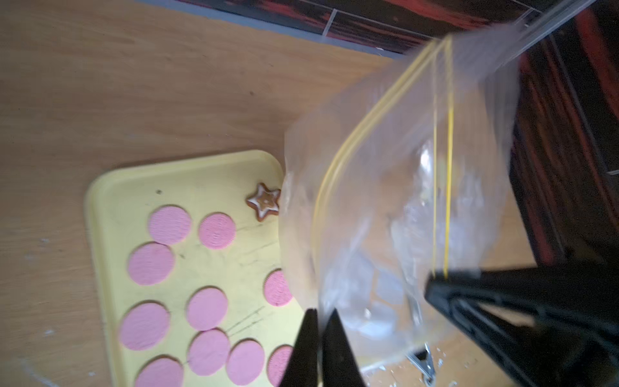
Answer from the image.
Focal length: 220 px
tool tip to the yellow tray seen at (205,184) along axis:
20.2 centimeters.
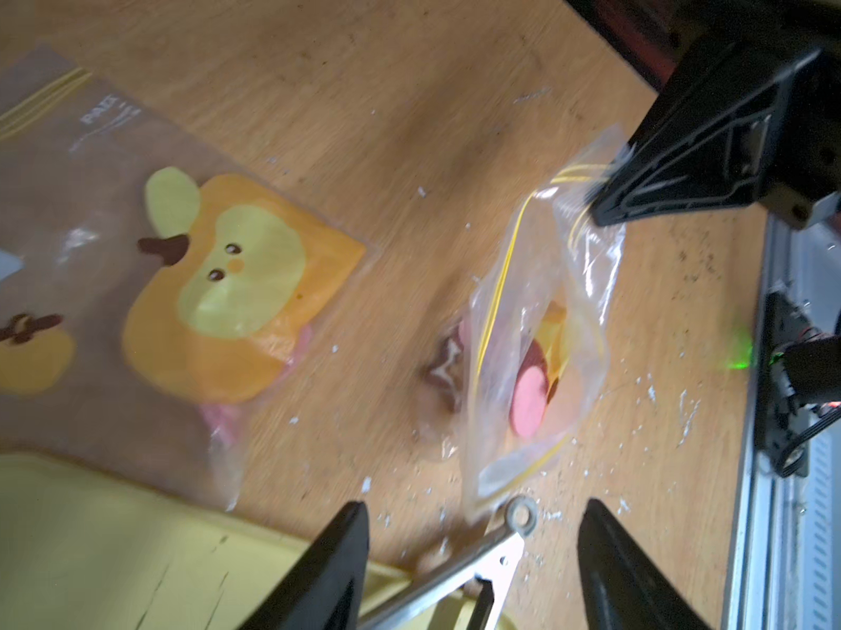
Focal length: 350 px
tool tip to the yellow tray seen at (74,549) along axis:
3.8 centimeters.
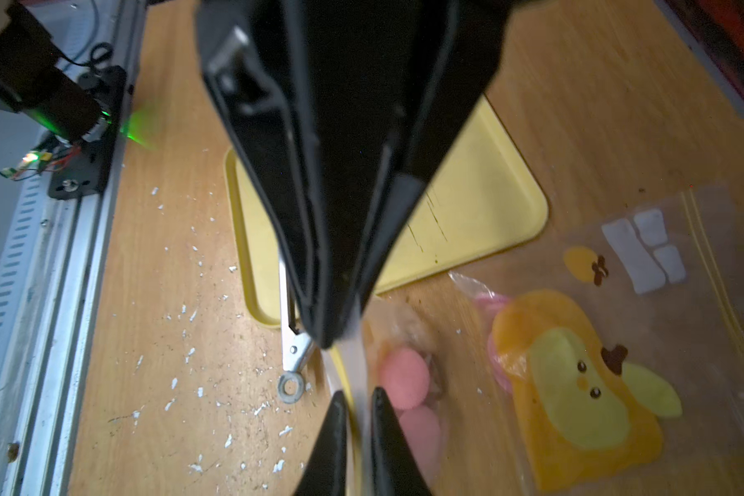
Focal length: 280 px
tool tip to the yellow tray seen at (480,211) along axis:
20.3 centimeters.
